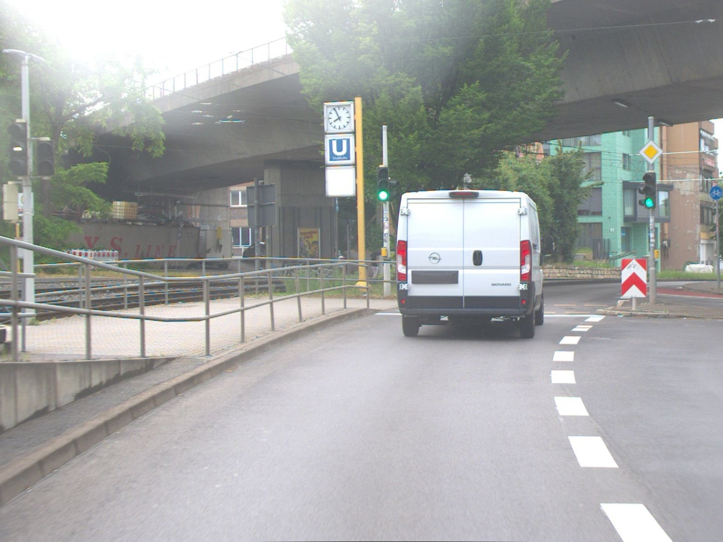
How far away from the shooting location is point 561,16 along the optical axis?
44217 millimetres

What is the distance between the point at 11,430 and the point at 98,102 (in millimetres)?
58430

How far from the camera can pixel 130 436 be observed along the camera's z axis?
1163 centimetres

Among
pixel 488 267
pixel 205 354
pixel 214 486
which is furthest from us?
pixel 488 267

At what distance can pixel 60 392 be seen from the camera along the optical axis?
11.9 m

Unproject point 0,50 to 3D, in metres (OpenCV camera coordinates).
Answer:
(-15.12, -9.19, 65.00)

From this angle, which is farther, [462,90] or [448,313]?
[462,90]

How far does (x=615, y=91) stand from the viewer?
174 feet

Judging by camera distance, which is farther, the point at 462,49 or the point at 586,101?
the point at 586,101

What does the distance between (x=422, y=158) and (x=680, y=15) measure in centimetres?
1445

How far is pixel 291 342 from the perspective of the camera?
21538 mm

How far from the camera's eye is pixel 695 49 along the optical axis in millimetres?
48548

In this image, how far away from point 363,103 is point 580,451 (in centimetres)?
2714

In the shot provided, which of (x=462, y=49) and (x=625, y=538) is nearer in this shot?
(x=625, y=538)

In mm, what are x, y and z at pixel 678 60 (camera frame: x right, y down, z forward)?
(10146, -6708, 49405)

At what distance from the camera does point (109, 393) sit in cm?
1347

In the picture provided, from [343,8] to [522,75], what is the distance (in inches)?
207

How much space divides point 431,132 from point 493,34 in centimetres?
351

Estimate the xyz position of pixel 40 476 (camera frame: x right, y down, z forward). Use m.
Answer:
(-1.92, 1.22, 9.28)

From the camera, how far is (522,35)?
40.8 meters

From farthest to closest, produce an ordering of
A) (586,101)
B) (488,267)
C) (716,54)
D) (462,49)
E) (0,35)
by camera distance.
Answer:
(0,35), (586,101), (716,54), (462,49), (488,267)

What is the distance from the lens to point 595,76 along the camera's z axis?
53463mm

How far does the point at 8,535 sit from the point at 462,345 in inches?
567
